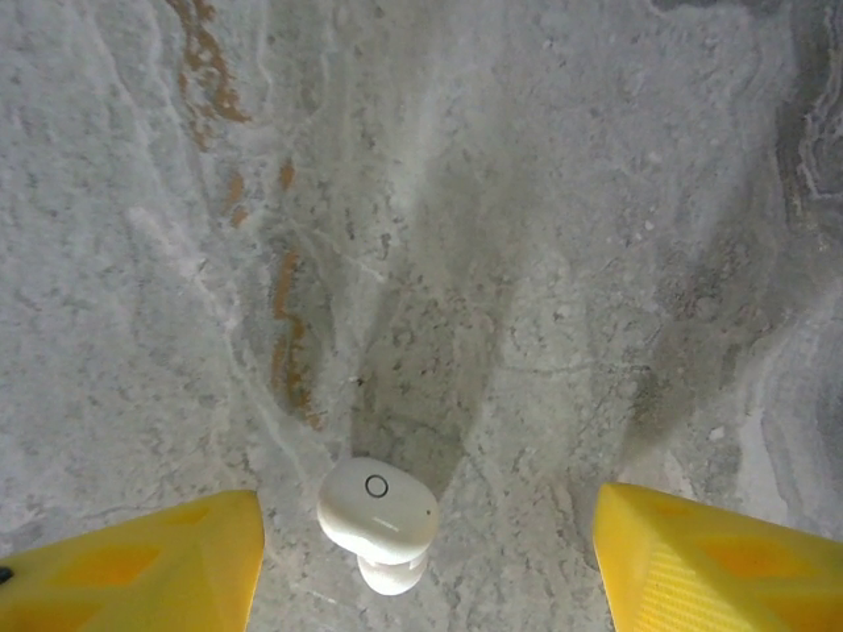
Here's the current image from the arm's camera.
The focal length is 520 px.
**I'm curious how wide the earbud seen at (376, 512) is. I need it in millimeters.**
17 mm

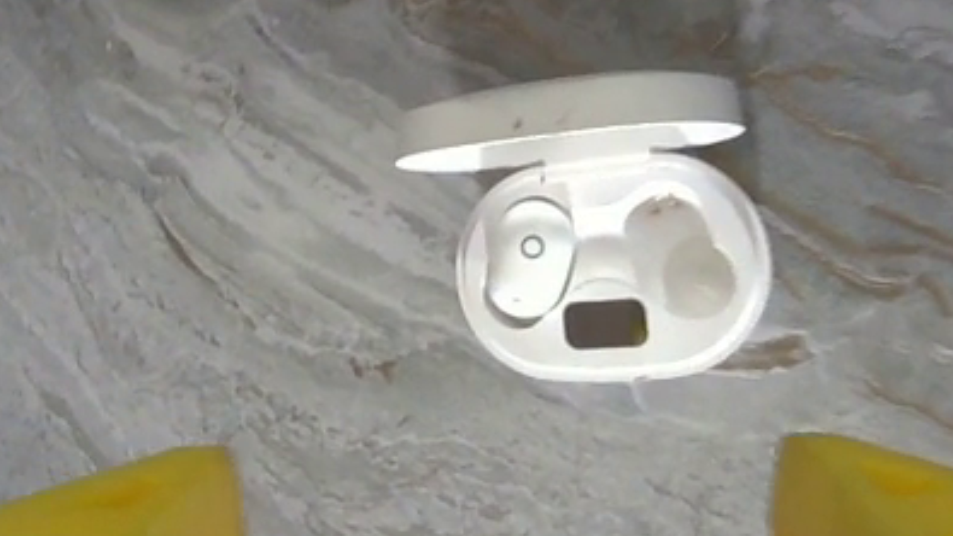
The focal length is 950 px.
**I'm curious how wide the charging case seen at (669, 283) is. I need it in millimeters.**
56 mm

